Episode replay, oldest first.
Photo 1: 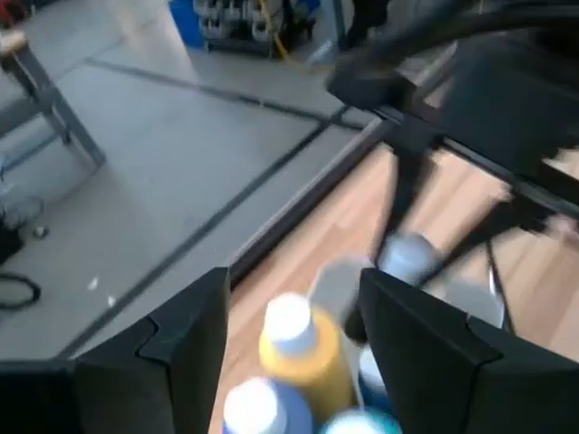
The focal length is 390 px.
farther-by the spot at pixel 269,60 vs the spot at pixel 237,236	1.27 m
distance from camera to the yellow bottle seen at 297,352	0.22 m
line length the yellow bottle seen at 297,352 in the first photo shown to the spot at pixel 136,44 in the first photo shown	4.66 m
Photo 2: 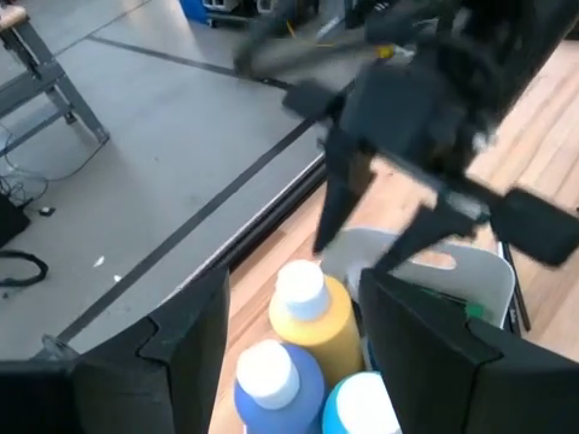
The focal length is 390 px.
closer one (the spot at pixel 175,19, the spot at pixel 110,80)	The spot at pixel 110,80
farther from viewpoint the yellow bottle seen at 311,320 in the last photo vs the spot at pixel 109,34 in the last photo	The spot at pixel 109,34 in the last photo
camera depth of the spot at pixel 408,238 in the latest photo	0.23 m
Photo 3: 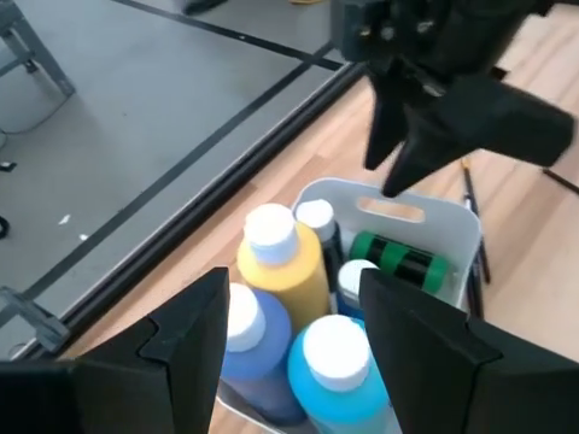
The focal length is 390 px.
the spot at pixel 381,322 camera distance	0.09 m
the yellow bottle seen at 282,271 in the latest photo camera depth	0.21 m
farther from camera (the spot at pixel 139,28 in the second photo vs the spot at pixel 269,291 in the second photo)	The spot at pixel 139,28 in the second photo
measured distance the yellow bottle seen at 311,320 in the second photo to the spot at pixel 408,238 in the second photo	0.07 m
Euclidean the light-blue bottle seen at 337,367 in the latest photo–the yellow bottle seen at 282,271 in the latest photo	0.06 m
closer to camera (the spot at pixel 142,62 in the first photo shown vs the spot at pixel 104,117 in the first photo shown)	The spot at pixel 104,117 in the first photo shown
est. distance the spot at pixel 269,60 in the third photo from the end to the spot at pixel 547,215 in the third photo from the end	3.09 m
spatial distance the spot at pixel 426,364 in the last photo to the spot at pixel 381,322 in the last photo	0.02 m
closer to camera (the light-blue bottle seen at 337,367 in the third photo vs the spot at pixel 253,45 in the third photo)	The light-blue bottle seen at 337,367 in the third photo
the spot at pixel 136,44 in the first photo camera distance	4.11 m
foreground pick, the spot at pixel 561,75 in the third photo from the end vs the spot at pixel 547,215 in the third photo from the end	The spot at pixel 561,75 in the third photo from the end
